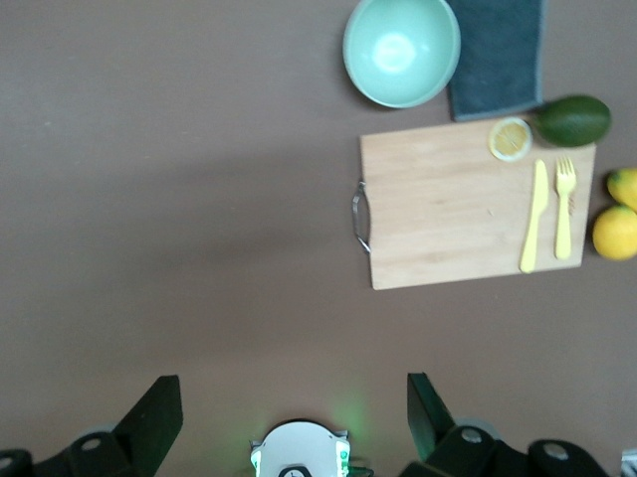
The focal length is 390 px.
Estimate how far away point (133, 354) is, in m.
0.65
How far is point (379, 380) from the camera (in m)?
0.67
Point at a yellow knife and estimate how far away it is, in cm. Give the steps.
Location: (540, 183)
Opposite edges: (527, 273), (544, 163)
Apparent size = sqrt((544 - 527)**2 + (273 - 163)**2) = 111 px
Physical size ~ 16.9 cm
Distance from the camera = focal length * physical size / apparent size = 390 * 16.9 / 111 = 59.4 cm
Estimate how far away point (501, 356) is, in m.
0.66
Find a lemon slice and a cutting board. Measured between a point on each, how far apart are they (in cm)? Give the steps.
Lemon slice: at (510, 136), depth ~ 52.6 cm
Cutting board: at (450, 206), depth ~ 56.0 cm
Difference in the image plane ~ 11.8 cm
Depth difference = 56.0 - 52.6 = 3.4 cm
Straight-line distance = sqrt(difference in the image plane**2 + depth difference**2) = sqrt(11.8**2 + 3.4**2) = 12.3 cm
